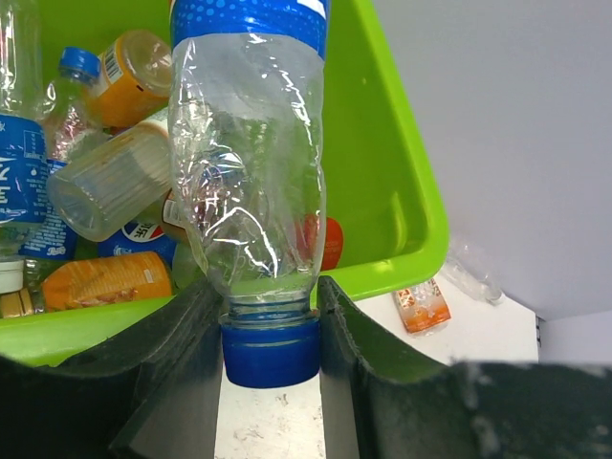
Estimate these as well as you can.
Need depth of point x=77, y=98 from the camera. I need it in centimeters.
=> 33.2
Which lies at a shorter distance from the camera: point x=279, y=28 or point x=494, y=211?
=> point x=279, y=28
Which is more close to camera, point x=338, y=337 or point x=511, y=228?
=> point x=338, y=337
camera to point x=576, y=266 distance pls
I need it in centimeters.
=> 77.9
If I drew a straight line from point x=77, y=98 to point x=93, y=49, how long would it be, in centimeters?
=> 5.1
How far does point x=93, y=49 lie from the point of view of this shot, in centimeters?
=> 34.8
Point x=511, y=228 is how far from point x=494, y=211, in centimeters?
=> 5.5
